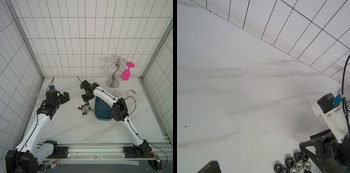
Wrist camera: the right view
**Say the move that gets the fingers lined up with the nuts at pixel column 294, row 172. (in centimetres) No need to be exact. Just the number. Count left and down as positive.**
-7, 22

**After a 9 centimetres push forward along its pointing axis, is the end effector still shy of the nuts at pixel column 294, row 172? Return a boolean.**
True

